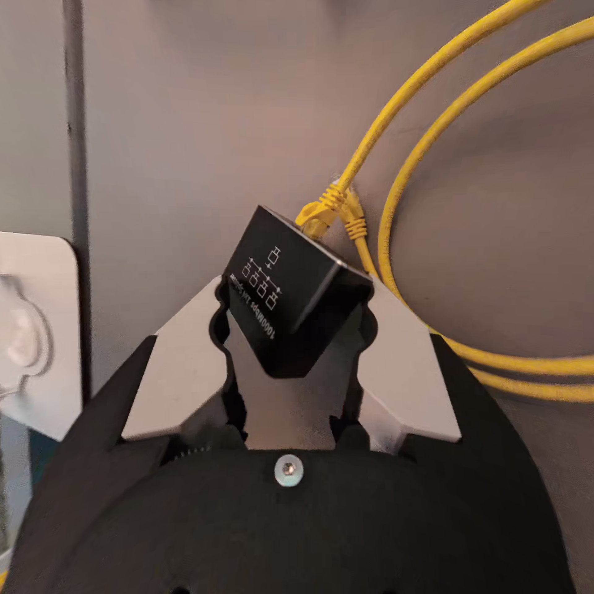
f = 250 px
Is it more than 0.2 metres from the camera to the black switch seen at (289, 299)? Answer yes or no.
No.
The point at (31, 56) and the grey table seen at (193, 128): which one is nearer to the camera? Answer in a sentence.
Of the point at (31, 56) and the grey table seen at (193, 128), nearest the camera position is the grey table seen at (193, 128).
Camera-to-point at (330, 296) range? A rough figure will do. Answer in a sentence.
The range from the camera to the point at (330, 296) is 0.11 metres.
